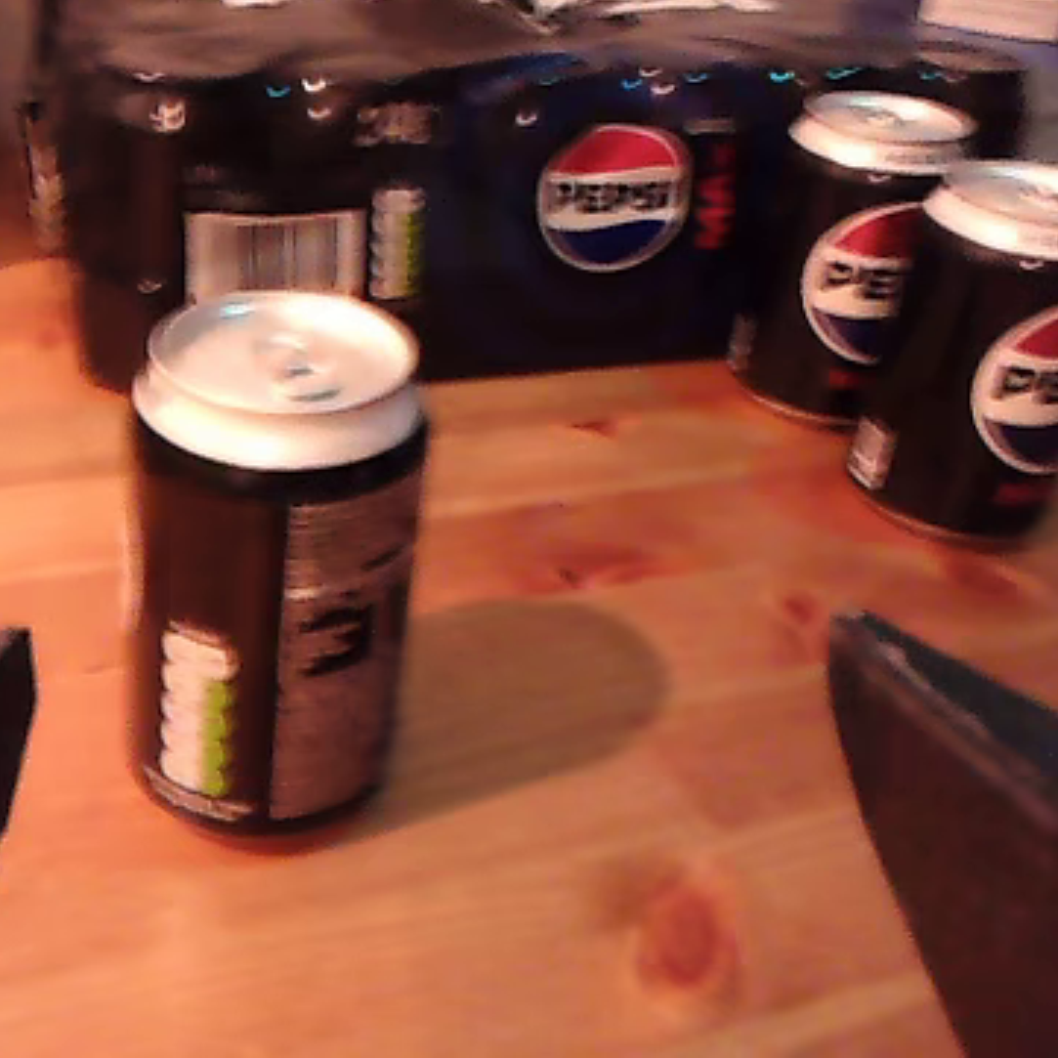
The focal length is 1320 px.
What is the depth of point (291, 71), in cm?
45.3
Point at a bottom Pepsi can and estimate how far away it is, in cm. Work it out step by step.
Position in the image: (1021, 274)
Edges: (939, 532), (1053, 166)
Size in the image = sqrt((1053 - 939)**2 + (532 - 166)**2) = 383 px
Actual size ~ 12.5 cm
Distance from the camera = focal length * actual size / size in the image = 1320 * 12.5 / 383 = 43.1 cm
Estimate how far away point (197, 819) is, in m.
0.30
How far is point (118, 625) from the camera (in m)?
0.37
